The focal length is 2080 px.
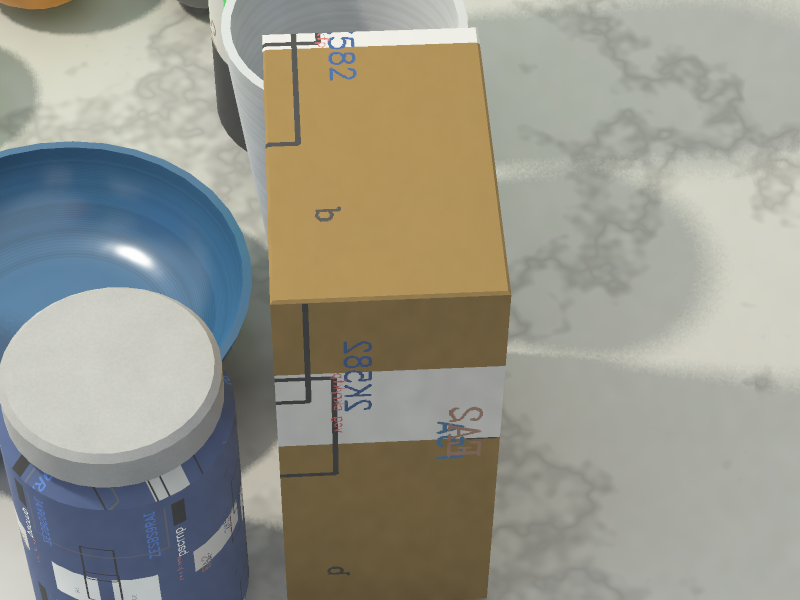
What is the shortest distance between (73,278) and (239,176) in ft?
0.257

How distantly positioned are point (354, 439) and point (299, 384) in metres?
0.031

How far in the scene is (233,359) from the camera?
725 millimetres

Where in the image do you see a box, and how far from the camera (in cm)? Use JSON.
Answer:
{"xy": [385, 311], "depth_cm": 54.9}

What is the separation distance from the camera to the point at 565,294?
745mm

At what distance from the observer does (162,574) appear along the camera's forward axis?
601mm

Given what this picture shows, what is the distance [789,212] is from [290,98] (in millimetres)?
253

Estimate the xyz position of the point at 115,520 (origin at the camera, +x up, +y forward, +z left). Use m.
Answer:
(-0.061, 0.575, 0.079)

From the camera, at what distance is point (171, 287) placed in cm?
73.7

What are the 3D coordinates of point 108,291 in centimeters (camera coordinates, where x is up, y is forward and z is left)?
(0.2, 59.5, 8.3)

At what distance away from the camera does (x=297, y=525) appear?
624mm

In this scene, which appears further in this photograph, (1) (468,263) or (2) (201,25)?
(2) (201,25)

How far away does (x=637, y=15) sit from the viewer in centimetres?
84.0

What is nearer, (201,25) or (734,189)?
(734,189)

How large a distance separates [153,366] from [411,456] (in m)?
0.080

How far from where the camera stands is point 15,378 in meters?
0.574

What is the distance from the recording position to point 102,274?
29.27 inches

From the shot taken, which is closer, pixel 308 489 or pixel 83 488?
pixel 83 488
